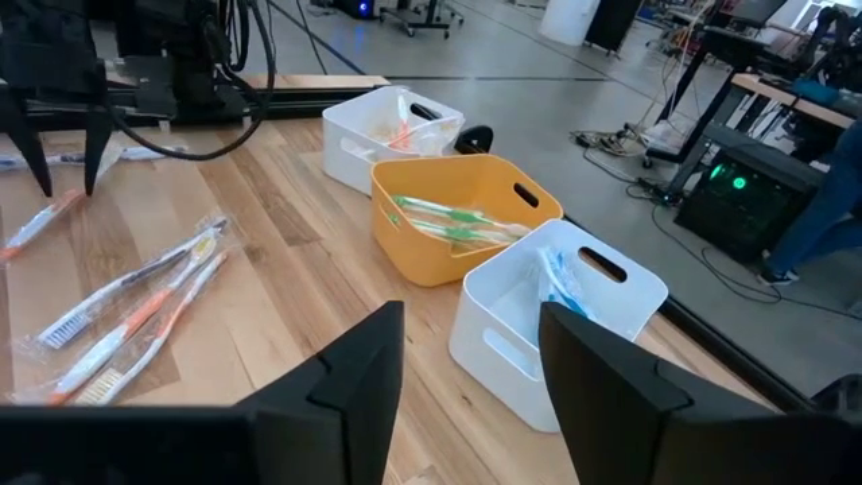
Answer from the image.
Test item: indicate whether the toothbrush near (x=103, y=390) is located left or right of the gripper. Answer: left
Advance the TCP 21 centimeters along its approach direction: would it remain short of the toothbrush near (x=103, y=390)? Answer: No.
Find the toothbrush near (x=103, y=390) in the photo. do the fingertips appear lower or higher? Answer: Higher.
